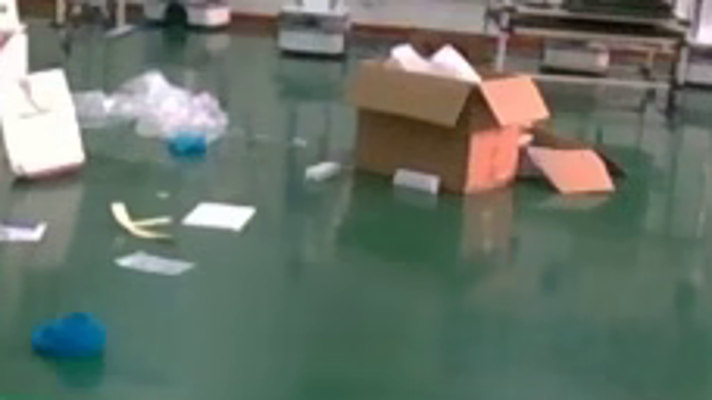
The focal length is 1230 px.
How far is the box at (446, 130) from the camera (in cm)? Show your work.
Real size ≈ 60.4 cm
Edges: (357, 123), (518, 137)
Size in the image = √((518 − 357)² + (137 − 123)²) = 162 px
Distance = focal length × real size / size in the image = 1230 × 60.4 / 162 = 458.6 cm
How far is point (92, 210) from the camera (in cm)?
383.3
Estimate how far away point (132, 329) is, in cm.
293.4
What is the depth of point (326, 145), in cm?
499.2
